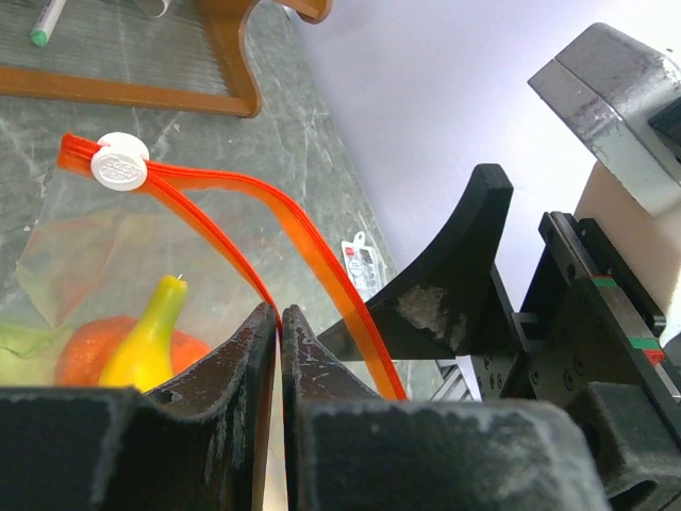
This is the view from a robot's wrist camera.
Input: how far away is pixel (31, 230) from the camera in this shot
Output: 33.2 cm
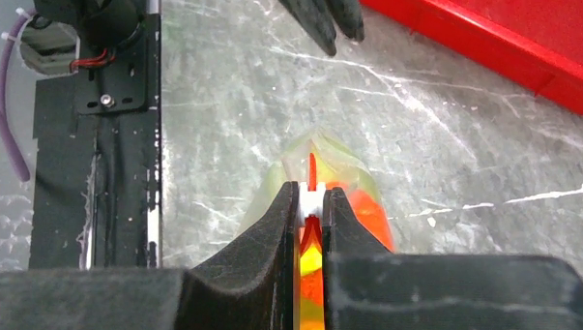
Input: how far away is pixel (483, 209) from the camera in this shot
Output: 39.2 cm
